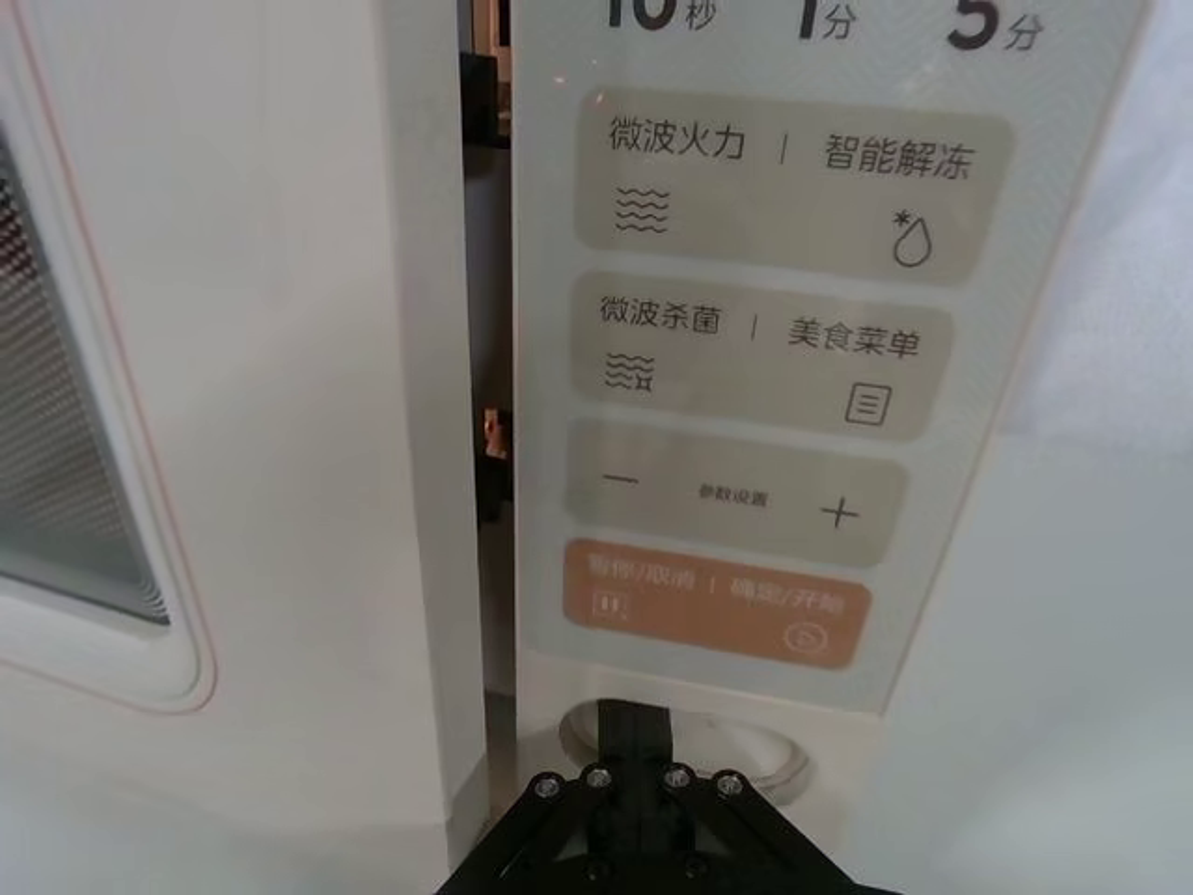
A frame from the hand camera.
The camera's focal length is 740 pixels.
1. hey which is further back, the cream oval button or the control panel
cream oval button
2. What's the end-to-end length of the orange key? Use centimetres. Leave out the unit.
5.8
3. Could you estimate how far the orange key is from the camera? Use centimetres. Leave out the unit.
14.3
